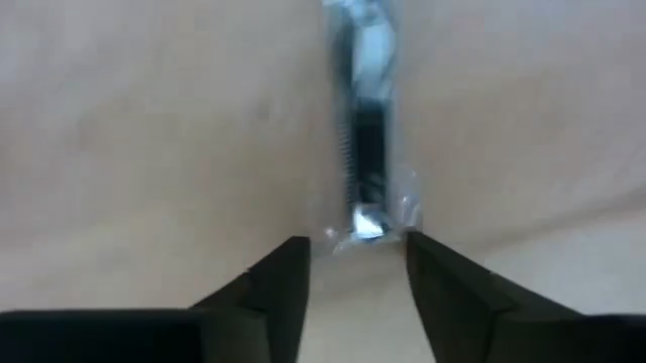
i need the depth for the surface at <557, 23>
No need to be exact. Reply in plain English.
I'd estimate 8cm.
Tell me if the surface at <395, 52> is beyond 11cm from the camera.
no
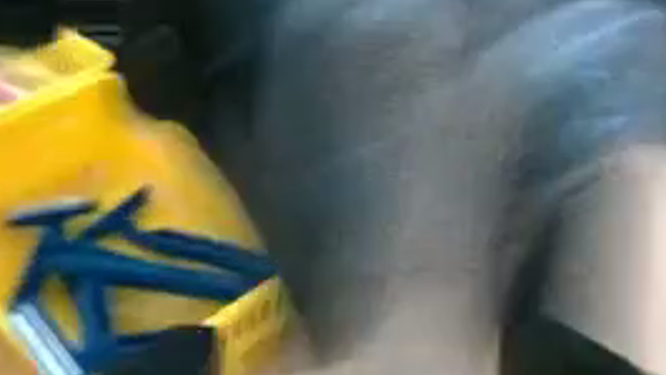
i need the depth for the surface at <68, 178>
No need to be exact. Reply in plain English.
I'd estimate 37cm.
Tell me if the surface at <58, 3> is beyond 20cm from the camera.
no
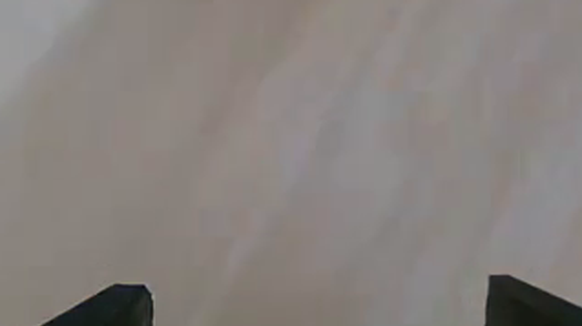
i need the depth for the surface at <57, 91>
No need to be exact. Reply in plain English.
I'd estimate 15cm.
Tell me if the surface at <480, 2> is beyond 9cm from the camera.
yes
